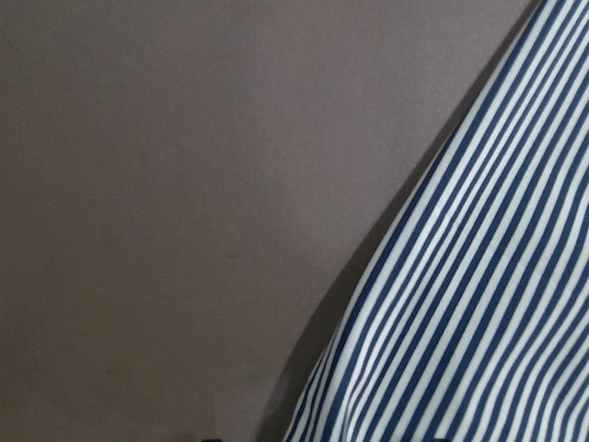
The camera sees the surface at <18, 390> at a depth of 15 cm.
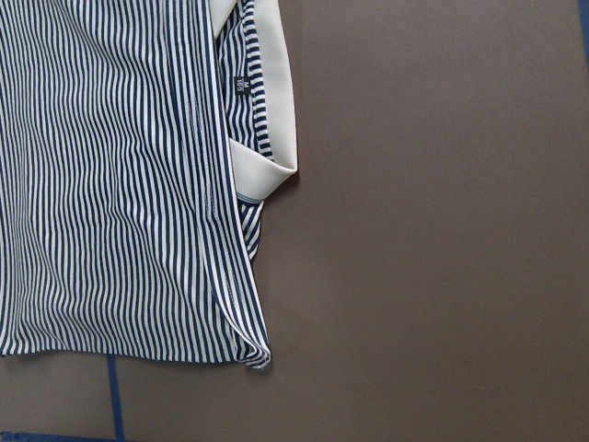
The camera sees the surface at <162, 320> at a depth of 35 cm.
